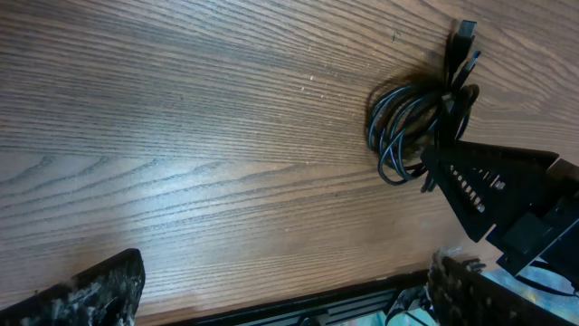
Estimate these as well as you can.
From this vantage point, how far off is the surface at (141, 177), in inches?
Depth: 8.6 inches.
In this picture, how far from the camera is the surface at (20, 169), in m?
I'd estimate 0.185 meters.
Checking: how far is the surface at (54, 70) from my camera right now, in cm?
16.6 centimeters from the camera.
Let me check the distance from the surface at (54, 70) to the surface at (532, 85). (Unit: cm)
Close to 47.7 centimeters.
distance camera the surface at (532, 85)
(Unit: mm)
Roughly 359 millimeters from the viewpoint.
